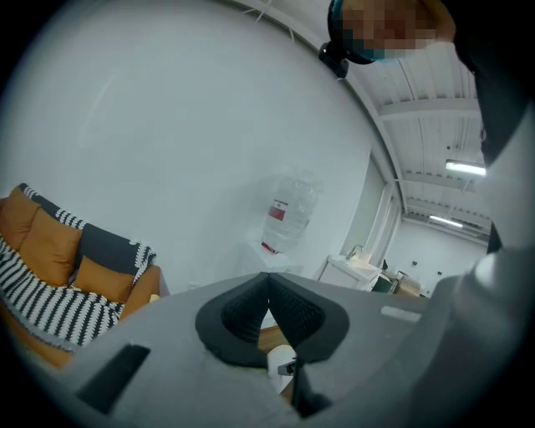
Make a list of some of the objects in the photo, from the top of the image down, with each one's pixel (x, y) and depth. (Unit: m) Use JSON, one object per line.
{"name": "clear plastic water bottle", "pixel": [294, 204], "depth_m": 0.677}
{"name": "white cabinet", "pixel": [338, 272], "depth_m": 1.229}

